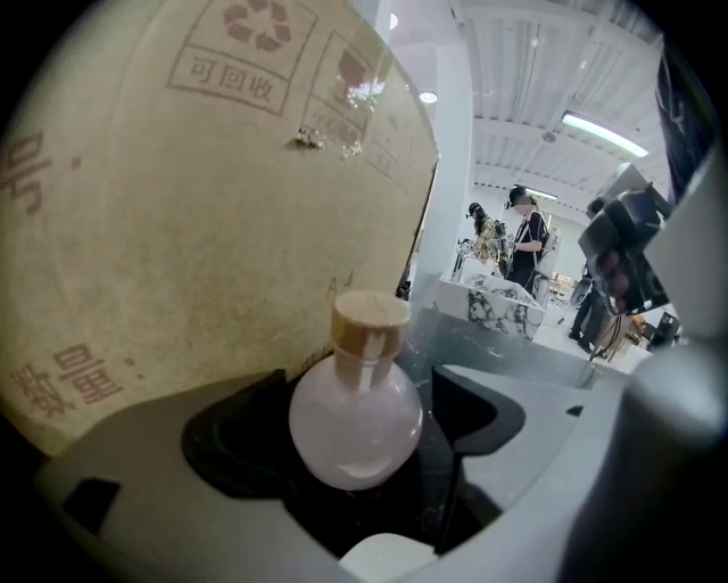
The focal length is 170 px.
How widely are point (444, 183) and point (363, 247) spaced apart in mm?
1192

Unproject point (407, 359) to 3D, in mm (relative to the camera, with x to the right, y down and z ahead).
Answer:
(49, 80, 180)

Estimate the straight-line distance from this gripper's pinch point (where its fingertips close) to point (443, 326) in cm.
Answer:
18.2

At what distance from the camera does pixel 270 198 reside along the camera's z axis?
0.072 m

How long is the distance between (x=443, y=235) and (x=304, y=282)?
3.962 feet

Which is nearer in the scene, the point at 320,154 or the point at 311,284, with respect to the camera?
the point at 320,154

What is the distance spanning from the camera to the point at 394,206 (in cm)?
18.7

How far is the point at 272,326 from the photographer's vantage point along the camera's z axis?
0.344ft

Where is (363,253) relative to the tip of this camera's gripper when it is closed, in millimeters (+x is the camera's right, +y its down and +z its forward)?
(-8, -88, 59)

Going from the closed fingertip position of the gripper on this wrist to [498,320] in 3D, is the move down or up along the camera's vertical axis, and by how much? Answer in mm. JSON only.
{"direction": "down", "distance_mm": 81}

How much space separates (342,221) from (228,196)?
8.0cm

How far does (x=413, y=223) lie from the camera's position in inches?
11.40

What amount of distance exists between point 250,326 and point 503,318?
80.8 centimetres

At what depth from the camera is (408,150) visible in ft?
0.524

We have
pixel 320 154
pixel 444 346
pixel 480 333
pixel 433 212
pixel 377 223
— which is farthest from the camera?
pixel 433 212

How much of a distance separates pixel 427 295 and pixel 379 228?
47.53 inches

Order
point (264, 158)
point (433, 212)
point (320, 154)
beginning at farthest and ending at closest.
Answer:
point (433, 212)
point (320, 154)
point (264, 158)

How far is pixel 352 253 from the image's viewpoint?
0.151 m

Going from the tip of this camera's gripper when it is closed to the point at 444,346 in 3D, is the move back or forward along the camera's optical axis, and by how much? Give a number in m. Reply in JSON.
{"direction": "forward", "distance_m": 0.095}

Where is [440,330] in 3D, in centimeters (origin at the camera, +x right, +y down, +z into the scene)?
(11.5, 6.4, 23.9)

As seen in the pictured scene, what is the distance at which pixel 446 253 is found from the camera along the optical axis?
1129 mm

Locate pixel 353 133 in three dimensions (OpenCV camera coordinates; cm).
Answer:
(-0.7, -10.2, 9.1)

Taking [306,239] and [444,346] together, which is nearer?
[306,239]

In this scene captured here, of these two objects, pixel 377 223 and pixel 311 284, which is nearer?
pixel 311 284

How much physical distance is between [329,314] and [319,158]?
12.5cm

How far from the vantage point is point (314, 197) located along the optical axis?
93 mm

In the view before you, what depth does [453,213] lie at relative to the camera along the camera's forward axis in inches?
40.30
